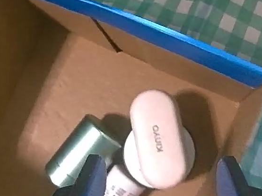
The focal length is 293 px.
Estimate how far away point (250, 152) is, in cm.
24.9
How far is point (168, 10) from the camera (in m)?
0.64
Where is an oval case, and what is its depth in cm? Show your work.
Position in the image: (161, 134)
Edge pixels: (148, 90), (170, 187)
Size in the image = √((170 - 148)² + (187 - 90)²) = 99 px
Actual size ≈ 7.2 cm
Depth = focal length × actual size / size in the image = 293 × 7.2 / 99 = 21.3 cm
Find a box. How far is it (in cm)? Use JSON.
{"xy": [126, 16], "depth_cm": 16.3}
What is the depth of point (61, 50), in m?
0.29
